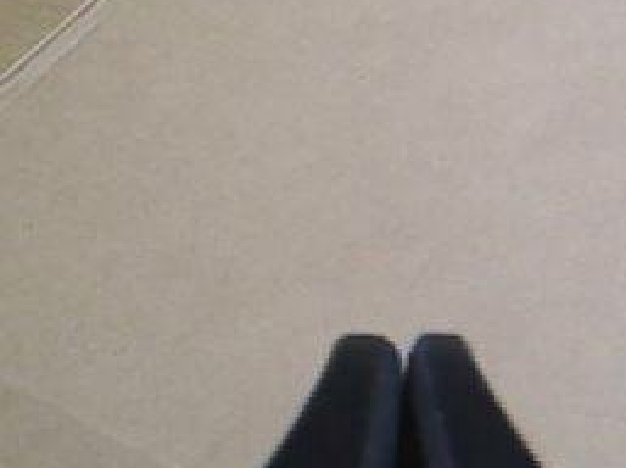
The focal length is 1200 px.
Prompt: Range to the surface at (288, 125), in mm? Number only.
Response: 349

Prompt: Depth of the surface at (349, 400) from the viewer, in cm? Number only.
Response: 10.4

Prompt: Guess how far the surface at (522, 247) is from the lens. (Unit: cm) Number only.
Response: 32.7

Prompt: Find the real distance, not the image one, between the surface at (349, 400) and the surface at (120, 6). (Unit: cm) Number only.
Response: 29.2

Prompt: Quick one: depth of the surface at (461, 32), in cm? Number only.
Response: 37.8

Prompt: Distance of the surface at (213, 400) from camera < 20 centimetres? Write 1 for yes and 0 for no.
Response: 0

